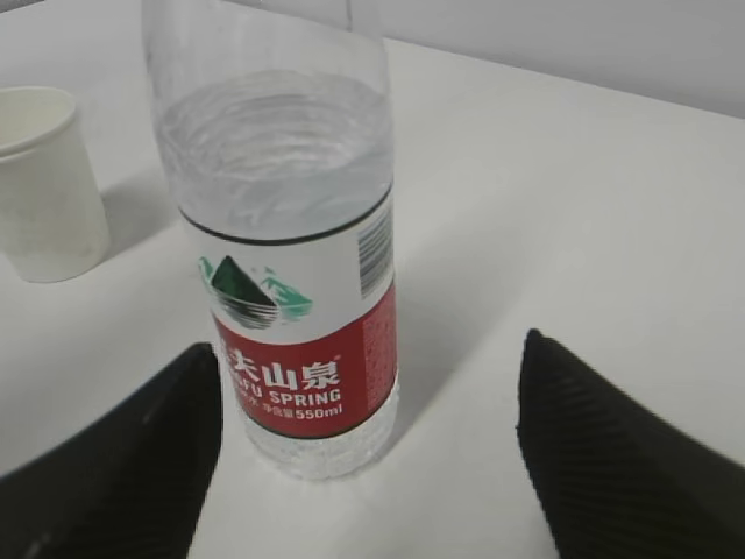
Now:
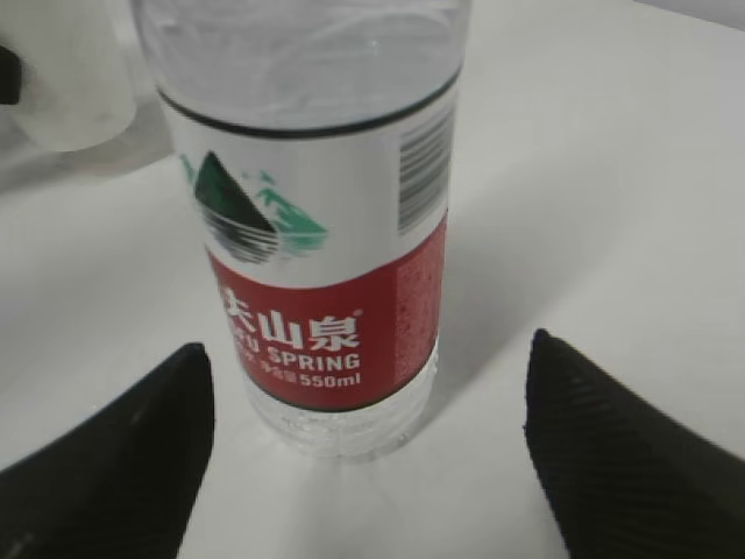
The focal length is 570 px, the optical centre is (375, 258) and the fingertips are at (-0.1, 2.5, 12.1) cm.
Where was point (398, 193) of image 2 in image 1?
[359, 270]
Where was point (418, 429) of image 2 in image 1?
[388, 448]
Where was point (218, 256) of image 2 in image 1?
[230, 327]
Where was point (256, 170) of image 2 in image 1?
[261, 266]
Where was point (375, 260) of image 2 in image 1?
[347, 317]
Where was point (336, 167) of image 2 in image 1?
[316, 258]
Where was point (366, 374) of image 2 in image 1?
[345, 404]
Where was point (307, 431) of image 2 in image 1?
[301, 458]
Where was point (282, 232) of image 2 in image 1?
[280, 305]
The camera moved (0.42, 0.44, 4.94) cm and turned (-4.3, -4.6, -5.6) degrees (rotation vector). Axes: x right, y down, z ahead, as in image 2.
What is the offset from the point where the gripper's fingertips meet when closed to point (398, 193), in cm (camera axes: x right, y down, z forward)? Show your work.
Same point in image 1: (359, 270)
Lens distortion: small
With the camera's turn undone = (359, 270) rotated by (4.3, 4.6, 5.6) degrees = (406, 228)
Parallax in y = 228 - 193 = 35 px
Pixels from centre = 228 - 258 = -30 px
Depth = (focal length · move down - pixels from centre · move ahead) / parallax = (570 · 0.44 - (-30) · 4.94) / 35 = (250.8 - (-148.2)) / 35 = 399 / 35 = 11.4 cm
Right of the camera = (x - centre x) · depth / focal length = (398 - 375) · 11.4 / 570 = 0.5 cm
Down from the camera = (y - centre y) · depth / focal length = (193 - 258) · 11.4 / 570 = -1.3 cm
From the fingertips = (right, down, depth) - fingertips = (0.5, -1.3, 11.4) - (-0.1, 2.5, 12.1) = (0.6, -3.8, -0.7) cm
Between the fingers? no
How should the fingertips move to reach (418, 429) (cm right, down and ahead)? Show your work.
Same point in image 1: (388, 448)
Lens distortion: small
With the camera's turn undone = (388, 448) rotated by (4.3, 4.6, 5.6) degrees = (417, 405)
Parallax in y = 405 - 429 = -24 px
Pixels from centre = 405 - 258 = 147 px
Depth = (focal length · move down - pixels from centre · move ahead) / parallax = (570 · 0.44 - 147 · 4.94) / (-24) = (250.8 - 726.18) / (-24) = -475.38 / (-24) = 19.8 cm
Right of the camera = (x - centre x) · depth / focal length = (418 - 375) · 19.8 / 570 = 1.5 cm
Down from the camera = (y - centre y) · depth / focal length = (429 - 258) · 19.8 / 570 = 5.9 cm
From the fingertips = (right, down, depth) - fingertips = (1.5, 5.9, 19.8) - (-0.1, 2.5, 12.1) = (1.6, 3.4, 7.7) cm
Between the fingers? no
